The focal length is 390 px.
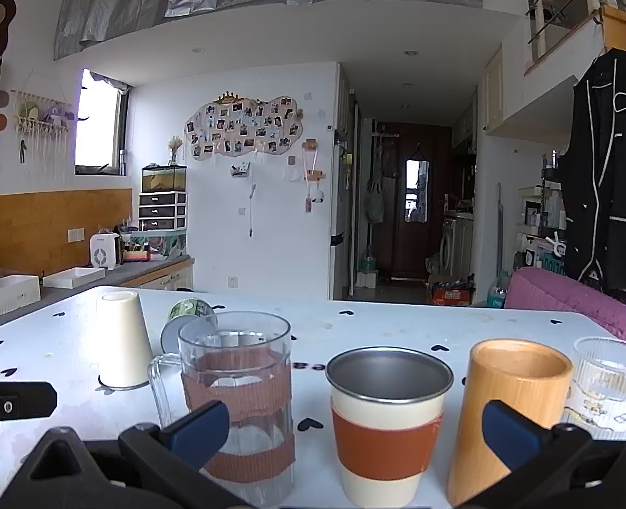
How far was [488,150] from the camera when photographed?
2.357 metres

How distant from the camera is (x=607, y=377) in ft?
0.614

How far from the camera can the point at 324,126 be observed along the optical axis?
2647mm

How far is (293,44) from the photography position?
223.2 cm

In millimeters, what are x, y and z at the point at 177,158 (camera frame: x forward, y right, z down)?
(2869, -1055, -757)

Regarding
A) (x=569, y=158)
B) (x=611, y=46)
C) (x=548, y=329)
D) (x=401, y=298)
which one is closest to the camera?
(x=548, y=329)

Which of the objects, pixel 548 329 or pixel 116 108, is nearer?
pixel 548 329

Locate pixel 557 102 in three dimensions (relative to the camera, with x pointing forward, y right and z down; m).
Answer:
(1.352, 1.003, -0.689)

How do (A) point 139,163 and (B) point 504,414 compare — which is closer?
(B) point 504,414

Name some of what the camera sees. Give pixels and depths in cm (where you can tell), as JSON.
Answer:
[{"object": "ribbed glass", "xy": [614, 389]}, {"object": "steel cup", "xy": [387, 426], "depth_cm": 21.0}, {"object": "clear glass mug", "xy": [237, 394]}, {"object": "wooden cup", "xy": [475, 424]}]

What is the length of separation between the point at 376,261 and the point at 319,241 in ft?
6.526

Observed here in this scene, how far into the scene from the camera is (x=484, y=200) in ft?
7.978

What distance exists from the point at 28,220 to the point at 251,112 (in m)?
1.687

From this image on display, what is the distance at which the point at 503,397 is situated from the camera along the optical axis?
0.195 m

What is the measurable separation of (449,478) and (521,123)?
211.5 centimetres

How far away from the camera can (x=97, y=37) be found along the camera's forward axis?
1806 millimetres

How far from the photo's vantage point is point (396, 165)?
4.524 m

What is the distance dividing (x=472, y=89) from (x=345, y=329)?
113.44 inches
